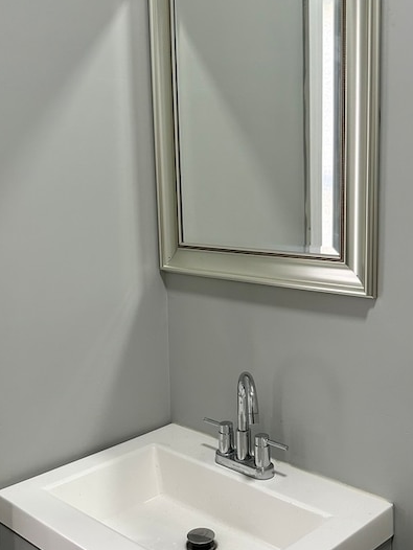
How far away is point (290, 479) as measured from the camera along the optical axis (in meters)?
1.29

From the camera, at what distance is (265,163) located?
1.31 meters

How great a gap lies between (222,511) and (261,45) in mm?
884

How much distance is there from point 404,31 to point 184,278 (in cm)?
68

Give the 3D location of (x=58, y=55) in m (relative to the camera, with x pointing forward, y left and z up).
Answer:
(1.32, 0.28, 0.41)

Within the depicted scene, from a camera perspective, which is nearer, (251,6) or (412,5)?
(412,5)

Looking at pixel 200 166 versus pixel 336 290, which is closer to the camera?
pixel 336 290

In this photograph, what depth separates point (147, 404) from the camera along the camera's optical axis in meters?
1.55

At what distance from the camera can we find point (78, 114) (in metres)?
1.36

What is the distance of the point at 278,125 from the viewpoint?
1280 mm

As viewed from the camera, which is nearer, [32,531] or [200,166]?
[32,531]

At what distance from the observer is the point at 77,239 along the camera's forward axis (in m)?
1.38

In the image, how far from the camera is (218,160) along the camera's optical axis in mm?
1399

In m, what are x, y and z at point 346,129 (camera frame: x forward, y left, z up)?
(1.16, -0.23, 0.24)

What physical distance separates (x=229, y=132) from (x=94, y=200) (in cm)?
30

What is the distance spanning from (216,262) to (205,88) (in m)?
0.35

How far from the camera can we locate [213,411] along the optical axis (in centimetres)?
149

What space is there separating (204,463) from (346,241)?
0.53m

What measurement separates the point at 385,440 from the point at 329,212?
1.32 ft

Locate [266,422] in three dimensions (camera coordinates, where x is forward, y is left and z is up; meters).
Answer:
(1.39, -0.12, -0.29)

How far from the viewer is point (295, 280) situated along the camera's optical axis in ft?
4.16
